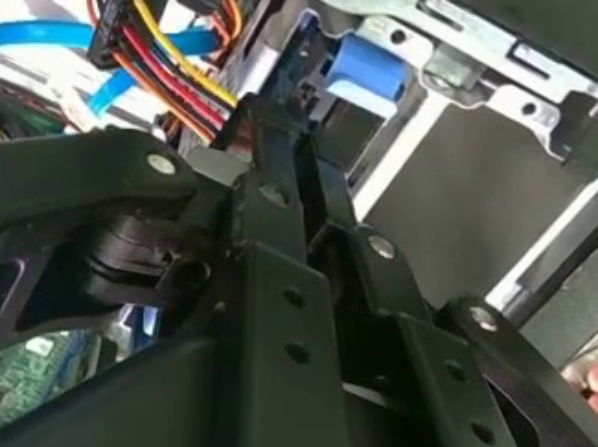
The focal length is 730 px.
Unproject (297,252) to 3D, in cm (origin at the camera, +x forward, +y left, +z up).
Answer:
(10.7, 0.0, -0.4)

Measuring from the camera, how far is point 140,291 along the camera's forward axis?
0.108m

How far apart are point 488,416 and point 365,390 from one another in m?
0.016

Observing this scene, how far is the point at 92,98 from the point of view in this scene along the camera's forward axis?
257 mm

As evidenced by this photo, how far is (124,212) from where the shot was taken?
0.099m

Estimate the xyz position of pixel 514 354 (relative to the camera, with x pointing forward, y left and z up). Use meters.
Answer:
(0.117, -0.033, -0.020)

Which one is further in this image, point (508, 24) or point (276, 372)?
point (508, 24)

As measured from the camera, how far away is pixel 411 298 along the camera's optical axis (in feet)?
0.379

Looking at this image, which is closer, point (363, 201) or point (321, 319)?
point (321, 319)

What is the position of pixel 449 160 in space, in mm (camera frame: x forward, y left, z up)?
(279, -56, 24)

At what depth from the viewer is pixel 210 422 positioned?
0.076 m

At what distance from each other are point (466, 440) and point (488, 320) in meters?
0.043

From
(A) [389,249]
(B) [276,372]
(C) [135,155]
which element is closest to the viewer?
(B) [276,372]

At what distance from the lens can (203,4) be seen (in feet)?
0.464

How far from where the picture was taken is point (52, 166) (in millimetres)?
94

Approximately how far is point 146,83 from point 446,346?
99 mm

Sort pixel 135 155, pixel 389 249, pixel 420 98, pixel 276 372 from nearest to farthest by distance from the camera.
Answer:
pixel 276 372 → pixel 135 155 → pixel 389 249 → pixel 420 98

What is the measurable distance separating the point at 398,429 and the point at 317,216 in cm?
5.0

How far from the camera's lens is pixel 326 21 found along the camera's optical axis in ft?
0.532

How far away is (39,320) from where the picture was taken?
0.102m

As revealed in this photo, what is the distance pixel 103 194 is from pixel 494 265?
0.132m

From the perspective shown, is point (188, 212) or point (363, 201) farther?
point (363, 201)
